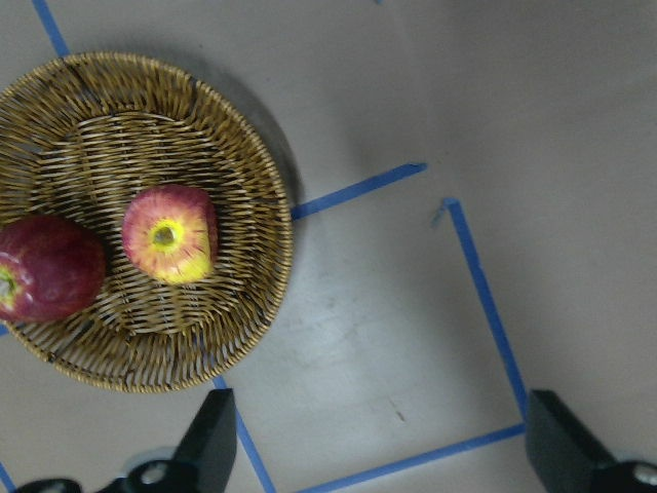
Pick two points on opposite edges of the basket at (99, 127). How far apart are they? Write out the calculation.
Actual size ≈ 24.9 cm
Opposite edges: (146, 58), (146, 391)
Size in pixels = 391 - 58 = 333 px
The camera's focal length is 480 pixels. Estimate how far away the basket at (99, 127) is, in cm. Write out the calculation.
Distance = focal length × actual size / size in pixels = 480 × 24.9 / 333 = 35.9 cm
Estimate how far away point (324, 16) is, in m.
0.34
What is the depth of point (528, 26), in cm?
33.8
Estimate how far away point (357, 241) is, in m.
0.38
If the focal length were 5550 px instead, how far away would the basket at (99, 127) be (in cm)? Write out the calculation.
Distance = focal length × actual size / size in pixels = 5550 × 24.9 / 333 = 415.0 cm
